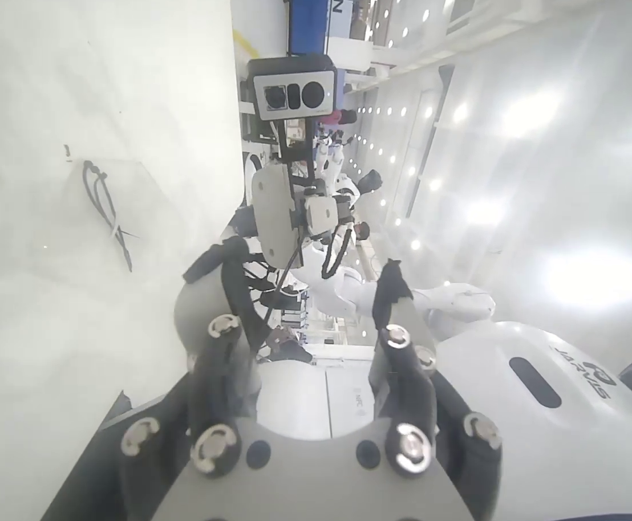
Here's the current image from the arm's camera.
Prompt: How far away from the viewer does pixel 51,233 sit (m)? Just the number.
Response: 0.18

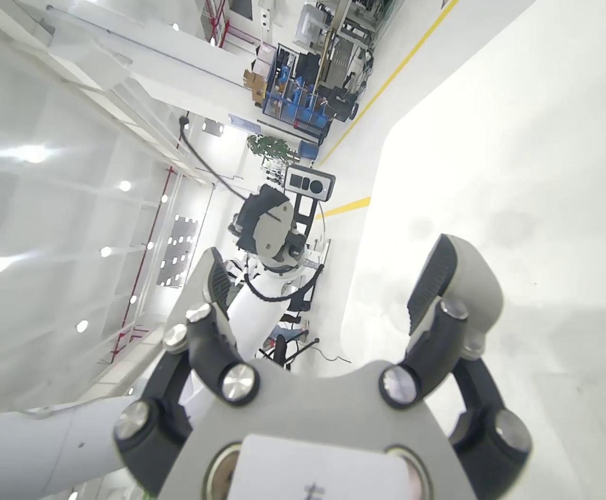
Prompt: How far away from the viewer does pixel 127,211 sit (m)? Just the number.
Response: 5.34

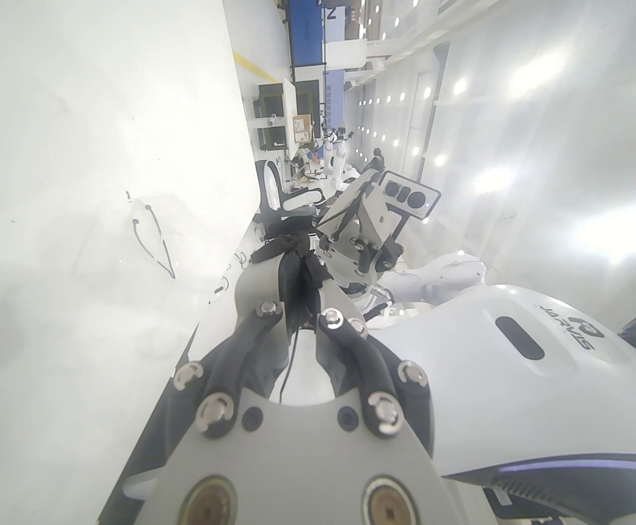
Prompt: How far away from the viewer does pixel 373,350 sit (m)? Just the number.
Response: 0.08

